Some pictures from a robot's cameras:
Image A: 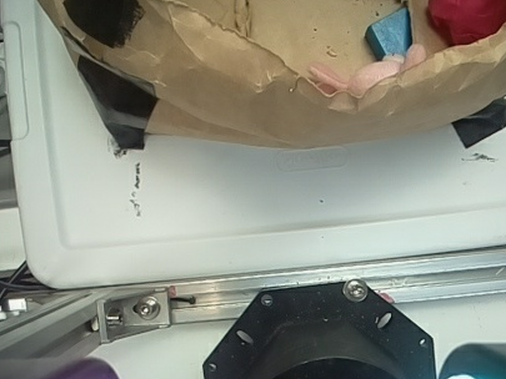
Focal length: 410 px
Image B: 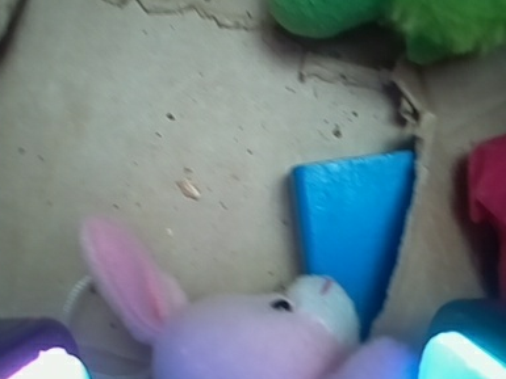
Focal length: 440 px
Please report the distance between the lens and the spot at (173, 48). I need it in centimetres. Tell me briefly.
The depth is 11.5 centimeters.
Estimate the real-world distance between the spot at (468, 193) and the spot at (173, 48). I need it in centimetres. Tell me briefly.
Straight line: 8.5 centimeters.
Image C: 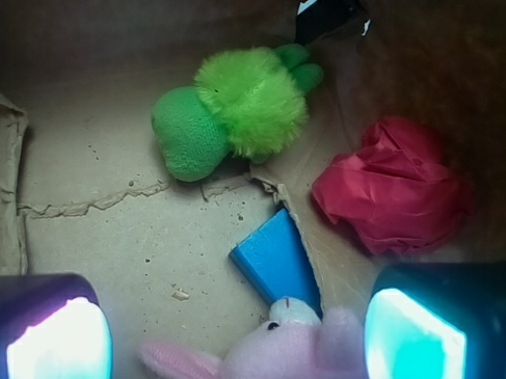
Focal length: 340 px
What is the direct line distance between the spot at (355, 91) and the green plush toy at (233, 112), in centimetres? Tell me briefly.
It's about 7.6 centimeters.
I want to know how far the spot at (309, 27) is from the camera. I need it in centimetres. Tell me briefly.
17.6 centimeters or so.
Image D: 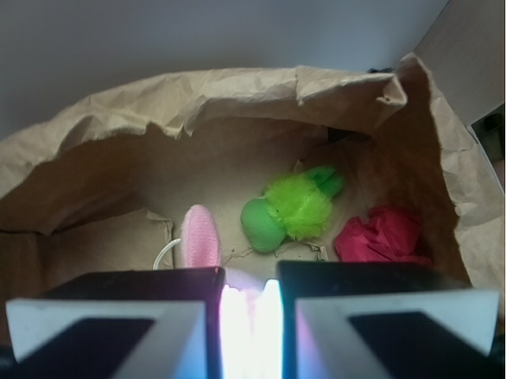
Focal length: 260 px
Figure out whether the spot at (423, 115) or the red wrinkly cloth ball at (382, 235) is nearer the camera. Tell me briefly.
Pretty sure it's the spot at (423, 115).
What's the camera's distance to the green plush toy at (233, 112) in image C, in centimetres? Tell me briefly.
The green plush toy at (233, 112) in image C sits about 12.8 centimeters away.
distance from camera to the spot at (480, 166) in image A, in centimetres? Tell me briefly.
Roughly 27.7 centimeters.
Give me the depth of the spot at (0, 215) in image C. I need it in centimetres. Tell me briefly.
Looks like 12.8 centimeters.
